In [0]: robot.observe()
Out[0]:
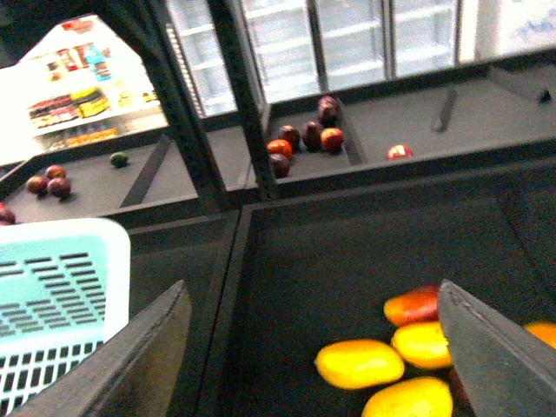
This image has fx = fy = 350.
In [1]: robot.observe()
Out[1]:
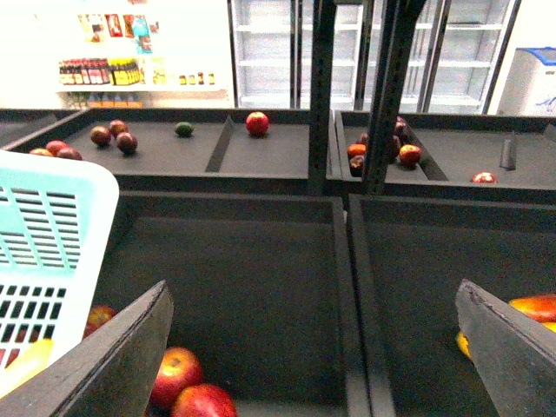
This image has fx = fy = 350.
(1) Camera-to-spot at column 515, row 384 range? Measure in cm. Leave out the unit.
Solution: 7.5
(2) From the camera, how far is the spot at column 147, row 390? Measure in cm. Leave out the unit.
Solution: 8.6
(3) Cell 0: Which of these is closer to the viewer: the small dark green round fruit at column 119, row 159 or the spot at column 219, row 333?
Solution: spot at column 219, row 333
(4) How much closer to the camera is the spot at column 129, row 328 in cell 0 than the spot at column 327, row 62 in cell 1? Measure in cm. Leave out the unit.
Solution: 67.1
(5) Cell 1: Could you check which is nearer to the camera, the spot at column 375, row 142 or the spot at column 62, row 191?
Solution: spot at column 62, row 191
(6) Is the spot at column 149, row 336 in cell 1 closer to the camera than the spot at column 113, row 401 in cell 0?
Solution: no
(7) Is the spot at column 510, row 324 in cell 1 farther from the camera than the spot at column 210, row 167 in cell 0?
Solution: no
